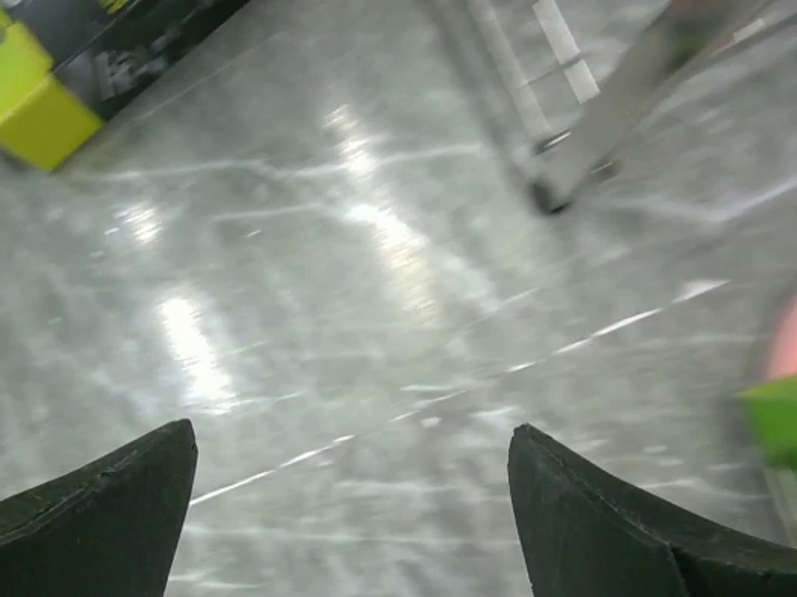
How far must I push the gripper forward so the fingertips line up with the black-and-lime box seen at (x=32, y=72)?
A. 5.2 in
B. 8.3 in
B
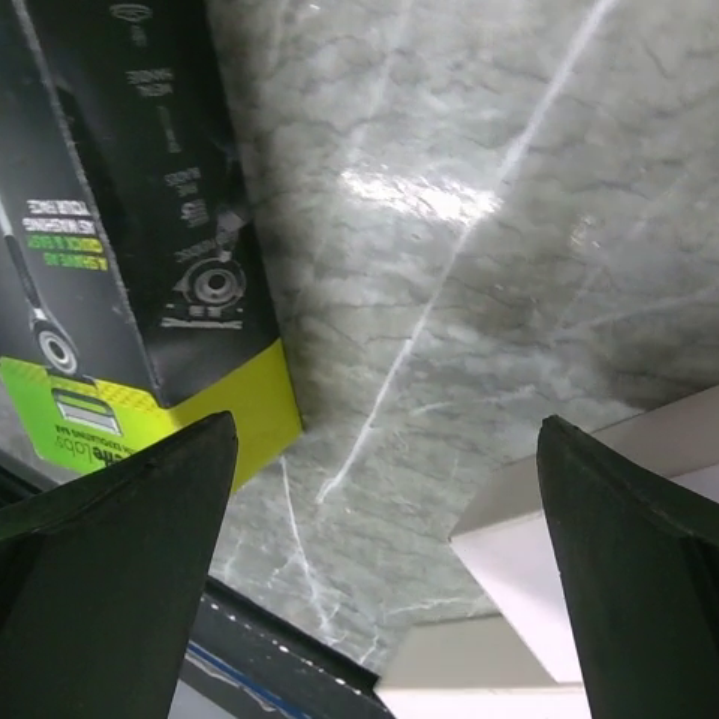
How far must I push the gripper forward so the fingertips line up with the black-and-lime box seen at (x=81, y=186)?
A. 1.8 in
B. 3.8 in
A
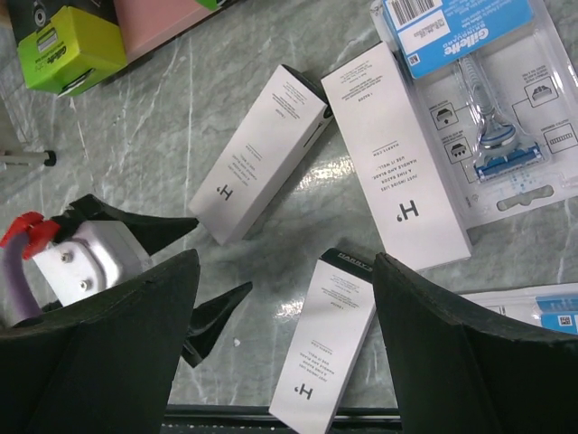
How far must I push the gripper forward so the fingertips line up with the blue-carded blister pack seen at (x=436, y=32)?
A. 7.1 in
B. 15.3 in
A
